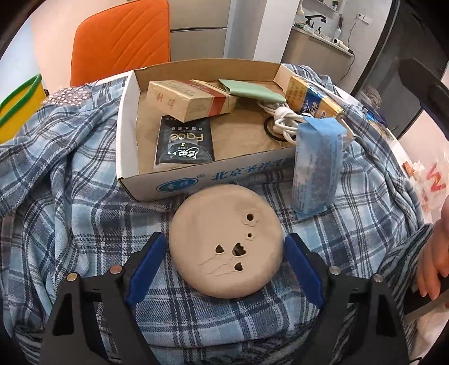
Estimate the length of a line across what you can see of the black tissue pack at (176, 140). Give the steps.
Real size ≈ 4.7 cm
Opposite edges: (157, 140), (212, 140)
Size in the image = 212 - 157 = 55 px
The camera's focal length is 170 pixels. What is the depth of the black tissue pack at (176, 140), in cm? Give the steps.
Distance = focal length * real size / size in the image = 170 * 4.7 / 55 = 14.5 cm
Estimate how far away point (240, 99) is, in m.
0.210
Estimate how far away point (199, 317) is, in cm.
9.1
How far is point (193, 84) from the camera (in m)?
0.160
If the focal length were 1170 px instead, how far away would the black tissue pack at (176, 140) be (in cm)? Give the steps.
Distance = focal length * real size / size in the image = 1170 * 4.7 / 55 = 100.0 cm
